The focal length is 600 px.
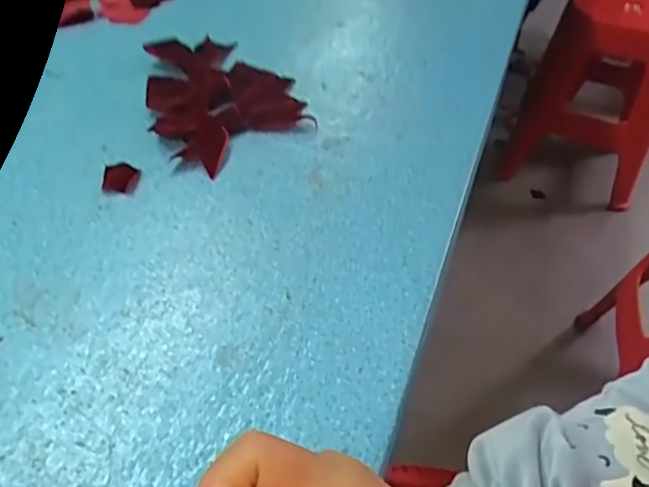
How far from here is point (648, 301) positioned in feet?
3.964

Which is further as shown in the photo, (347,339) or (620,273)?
(620,273)

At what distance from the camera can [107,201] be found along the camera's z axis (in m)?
0.460

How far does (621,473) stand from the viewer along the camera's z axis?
287 millimetres

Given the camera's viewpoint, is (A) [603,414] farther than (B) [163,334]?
No

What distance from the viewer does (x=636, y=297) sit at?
1200 millimetres

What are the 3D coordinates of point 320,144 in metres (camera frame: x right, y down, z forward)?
(-0.003, -0.090, 0.538)

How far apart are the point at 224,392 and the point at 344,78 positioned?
37.3 centimetres

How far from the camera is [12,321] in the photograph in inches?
14.92

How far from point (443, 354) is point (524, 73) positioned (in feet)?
3.105

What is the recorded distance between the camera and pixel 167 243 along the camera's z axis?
43.4cm

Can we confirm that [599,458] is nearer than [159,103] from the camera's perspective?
Yes

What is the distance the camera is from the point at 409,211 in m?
0.483

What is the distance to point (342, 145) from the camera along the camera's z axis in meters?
0.538

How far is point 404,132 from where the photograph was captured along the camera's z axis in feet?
1.864

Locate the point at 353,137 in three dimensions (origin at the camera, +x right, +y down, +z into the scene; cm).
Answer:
(2.7, -9.8, 54.8)

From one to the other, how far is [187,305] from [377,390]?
13.8 cm

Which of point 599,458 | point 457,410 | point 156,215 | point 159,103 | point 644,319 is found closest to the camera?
point 599,458

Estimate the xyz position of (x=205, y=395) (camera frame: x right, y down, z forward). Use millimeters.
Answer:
(-71, 90, 354)

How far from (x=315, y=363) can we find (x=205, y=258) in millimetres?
115

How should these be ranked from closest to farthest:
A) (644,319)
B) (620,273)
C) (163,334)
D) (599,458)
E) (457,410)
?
(599,458) < (163,334) < (644,319) < (457,410) < (620,273)

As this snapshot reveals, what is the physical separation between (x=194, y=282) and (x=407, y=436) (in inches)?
43.83

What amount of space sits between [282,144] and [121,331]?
0.737ft
